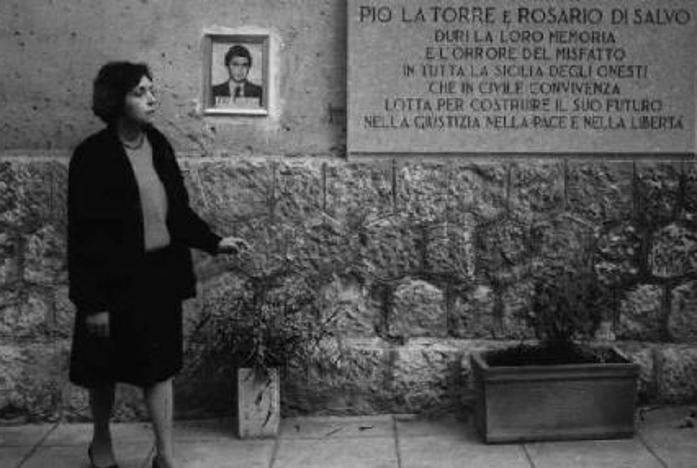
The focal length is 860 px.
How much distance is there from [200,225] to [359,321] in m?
1.24

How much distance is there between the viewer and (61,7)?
4697mm

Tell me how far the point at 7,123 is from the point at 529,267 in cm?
300

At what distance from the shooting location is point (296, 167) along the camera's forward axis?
15.6ft

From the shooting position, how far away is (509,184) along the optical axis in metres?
4.78

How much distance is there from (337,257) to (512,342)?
110cm

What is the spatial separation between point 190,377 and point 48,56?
193cm

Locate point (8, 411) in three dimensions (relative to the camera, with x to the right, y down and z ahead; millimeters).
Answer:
(-1854, 968, 4806)

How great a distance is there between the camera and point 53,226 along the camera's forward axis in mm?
4764

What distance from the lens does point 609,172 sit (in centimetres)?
477

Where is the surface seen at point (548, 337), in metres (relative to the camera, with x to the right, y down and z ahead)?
(1.06, 0.55, 4.52)

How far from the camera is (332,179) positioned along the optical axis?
477 cm

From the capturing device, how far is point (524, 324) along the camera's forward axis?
485 cm

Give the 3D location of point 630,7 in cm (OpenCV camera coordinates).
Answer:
(158, -127, 470)

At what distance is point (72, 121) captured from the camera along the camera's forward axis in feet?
15.6

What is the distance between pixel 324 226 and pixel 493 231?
948 millimetres

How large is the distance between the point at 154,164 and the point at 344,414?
1.81m

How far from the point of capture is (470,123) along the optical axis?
476 centimetres
